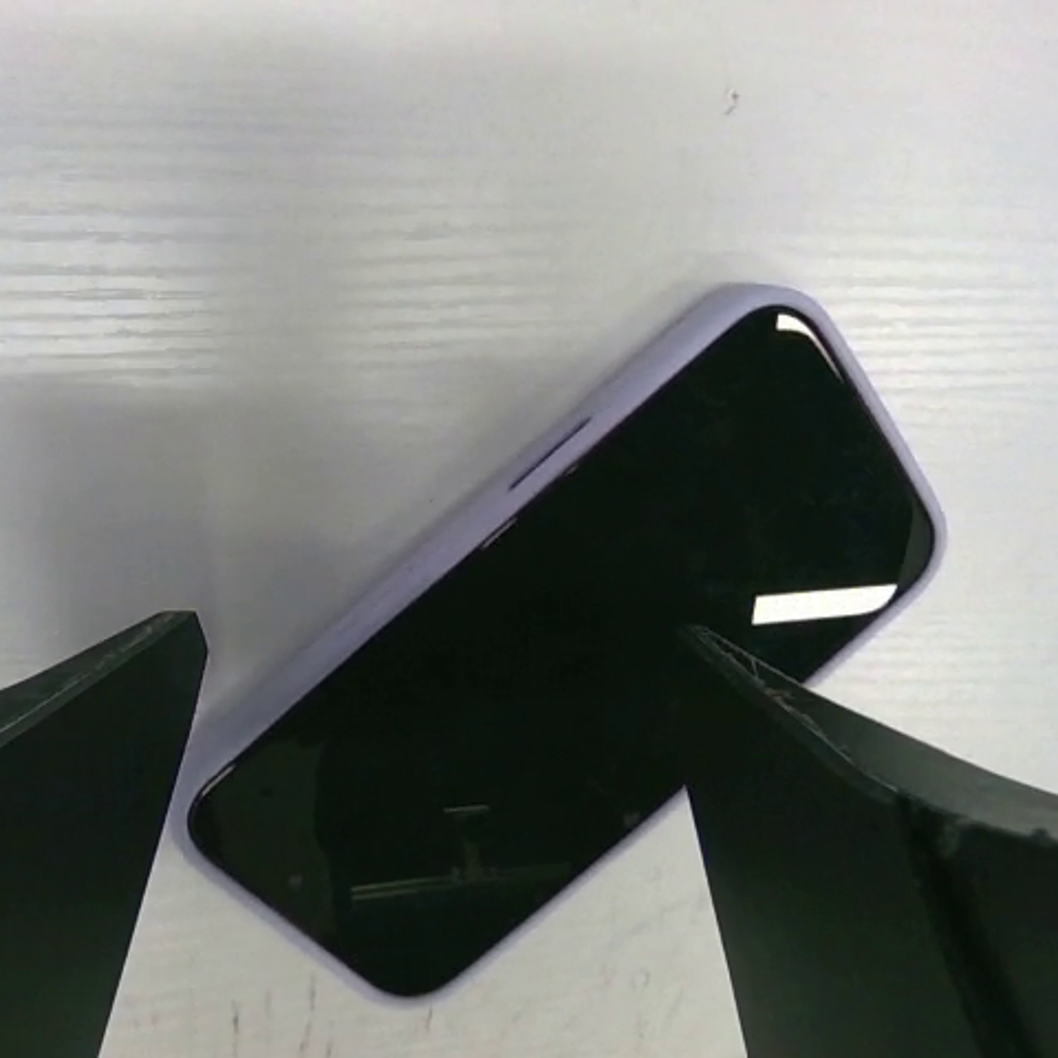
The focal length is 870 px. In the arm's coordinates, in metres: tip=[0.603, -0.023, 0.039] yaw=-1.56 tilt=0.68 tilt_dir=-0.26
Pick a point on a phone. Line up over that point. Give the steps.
Phone: pixel (574, 662)
Going straight down, the gripper lands at: (426, 628)
Error right in the picture ≈ 0.028 m
Error up in the picture ≈ -0.008 m
Picture right, in the arm's axes = (cos(yaw), sin(yaw)) = (cos(-1.56), sin(-1.56)) = (0.011, -1.000)
Picture up, in the arm's axes = (-sin(yaw), cos(yaw)) = (1.000, 0.011)
Move = error right × picture right + error up × picture up = 0.028 × (0.011, -1.000) + (-0.008) × (1.000, 0.011) = (-0.008, -0.028) m
Target = tip + move = (0.603, -0.023) + (-0.008, -0.028) = (0.595, -0.051) m
Length of the move = √((-0.008)² + (-0.028)²) = 0.029 m
Lined up before moving (within 0.02 m)? 0.029 ≥ 0.02, so no
